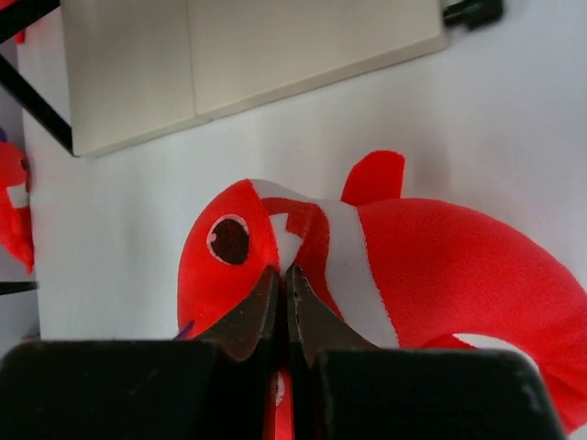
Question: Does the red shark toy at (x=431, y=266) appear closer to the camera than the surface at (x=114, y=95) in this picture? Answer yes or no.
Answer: Yes

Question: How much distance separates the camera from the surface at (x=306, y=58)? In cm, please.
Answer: About 28.5 centimeters

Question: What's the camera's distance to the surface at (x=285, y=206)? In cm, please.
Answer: About 15.1 centimeters

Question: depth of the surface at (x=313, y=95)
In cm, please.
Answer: About 30.9 centimeters

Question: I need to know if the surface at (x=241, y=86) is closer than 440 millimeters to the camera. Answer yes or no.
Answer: Yes

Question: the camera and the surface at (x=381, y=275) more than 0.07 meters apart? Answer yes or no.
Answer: Yes

